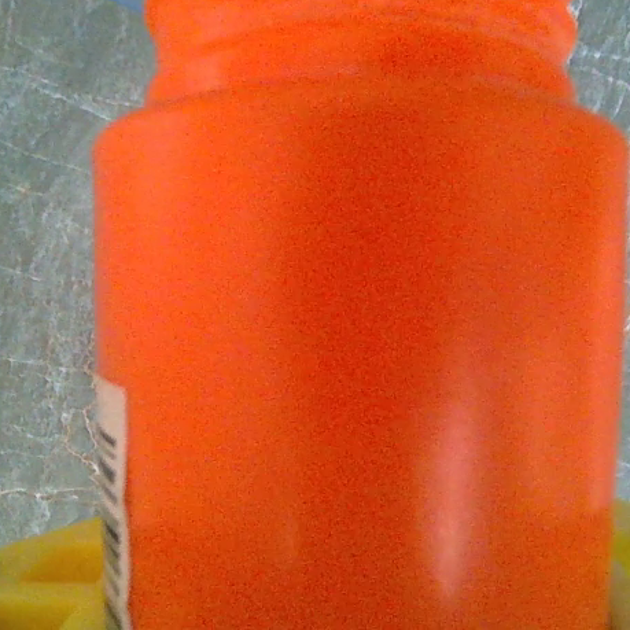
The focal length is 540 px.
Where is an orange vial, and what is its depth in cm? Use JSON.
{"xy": [358, 327], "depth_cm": 4.9}
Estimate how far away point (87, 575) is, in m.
0.070
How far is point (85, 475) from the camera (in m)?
0.130
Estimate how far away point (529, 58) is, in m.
0.059
